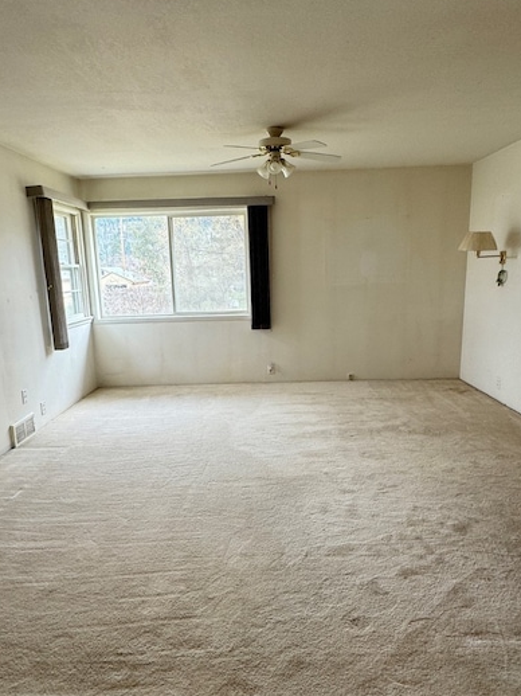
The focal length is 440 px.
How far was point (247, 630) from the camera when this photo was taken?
166cm

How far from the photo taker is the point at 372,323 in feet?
17.0

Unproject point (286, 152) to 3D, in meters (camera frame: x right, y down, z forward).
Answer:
(0.18, -1.39, 3.22)

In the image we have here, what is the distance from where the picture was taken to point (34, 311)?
3.94 meters

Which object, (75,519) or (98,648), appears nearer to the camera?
(98,648)

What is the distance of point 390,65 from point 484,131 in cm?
171

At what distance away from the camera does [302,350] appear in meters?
5.25

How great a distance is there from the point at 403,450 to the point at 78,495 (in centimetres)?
228

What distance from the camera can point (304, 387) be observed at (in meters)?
5.06

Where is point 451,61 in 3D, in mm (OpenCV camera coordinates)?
(959, -1436, 2288)

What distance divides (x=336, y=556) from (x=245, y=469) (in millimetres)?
1070

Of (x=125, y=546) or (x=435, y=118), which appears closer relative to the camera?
(x=125, y=546)

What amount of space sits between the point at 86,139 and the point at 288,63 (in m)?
1.92

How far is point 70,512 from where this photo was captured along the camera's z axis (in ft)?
8.31

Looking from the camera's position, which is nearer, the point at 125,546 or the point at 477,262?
the point at 125,546

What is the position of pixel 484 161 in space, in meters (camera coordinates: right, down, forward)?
(2.25, -1.87, 4.57)

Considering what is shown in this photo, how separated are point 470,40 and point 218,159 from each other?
264cm

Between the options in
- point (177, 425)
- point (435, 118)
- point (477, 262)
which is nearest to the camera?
point (435, 118)

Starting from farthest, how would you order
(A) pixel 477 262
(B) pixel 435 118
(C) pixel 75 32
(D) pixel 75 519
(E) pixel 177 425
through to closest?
(A) pixel 477 262, (E) pixel 177 425, (B) pixel 435 118, (D) pixel 75 519, (C) pixel 75 32

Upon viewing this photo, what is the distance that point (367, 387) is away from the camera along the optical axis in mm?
4994

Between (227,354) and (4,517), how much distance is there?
3139mm

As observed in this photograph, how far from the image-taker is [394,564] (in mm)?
2024

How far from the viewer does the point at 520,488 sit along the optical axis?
2.69 meters
